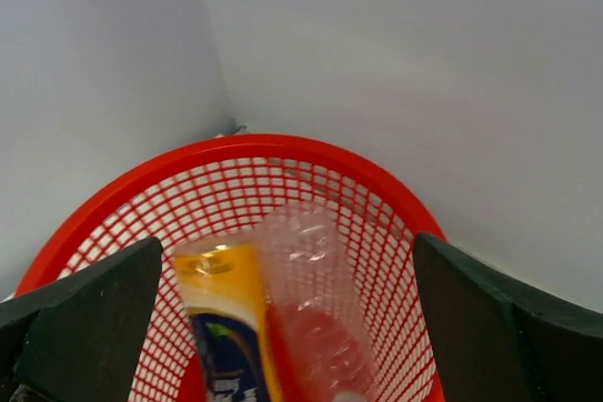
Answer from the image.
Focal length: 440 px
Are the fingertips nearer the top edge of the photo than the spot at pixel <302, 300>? yes
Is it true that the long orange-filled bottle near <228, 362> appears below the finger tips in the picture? yes
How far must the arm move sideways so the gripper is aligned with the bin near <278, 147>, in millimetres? left 11
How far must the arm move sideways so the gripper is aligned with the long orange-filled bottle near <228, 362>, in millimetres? left 47
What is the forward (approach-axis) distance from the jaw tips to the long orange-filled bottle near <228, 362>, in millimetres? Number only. 24
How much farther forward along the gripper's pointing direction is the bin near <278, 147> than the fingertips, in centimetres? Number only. 14.9
